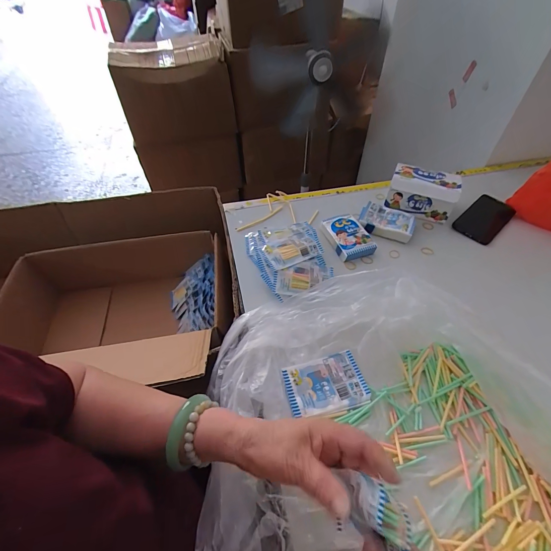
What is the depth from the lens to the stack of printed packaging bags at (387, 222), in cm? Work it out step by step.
Edges: (359, 214), (413, 231)
Actual size parallel to the image plane ≈ 11.7 cm
Size in the image = √((413 - 359)² + (231 - 214)²) = 57 px
Focal length ≈ 300 px
Depth = focal length · actual size / size in the image = 300 · 11.7 / 57 = 61.6 cm
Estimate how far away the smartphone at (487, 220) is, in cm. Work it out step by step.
Edges: (500, 201), (467, 237)
Actual size parallel to the image plane ≈ 10.5 cm
Size in the image = √((500 - 467)² + (237 - 201)²) = 49 px
Depth = focal length · actual size / size in the image = 300 · 10.5 / 49 = 64.3 cm
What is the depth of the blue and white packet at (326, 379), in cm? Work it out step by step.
Edges: (287, 396), (362, 374)
Actual size parallel to the image plane ≈ 10.8 cm
Size in the image = √((362 - 287)² + (396 - 374)²) = 78 px
Depth = focal length · actual size / size in the image = 300 · 10.8 / 78 = 41.5 cm
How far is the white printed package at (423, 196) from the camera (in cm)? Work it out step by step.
Edges: (390, 183), (458, 201)
Actual size parallel to the image plane ≈ 15.0 cm
Size in the image = √((458 - 390)² + (201 - 183)²) = 70 px
Depth = focal length · actual size / size in the image = 300 · 15.0 / 70 = 64.3 cm
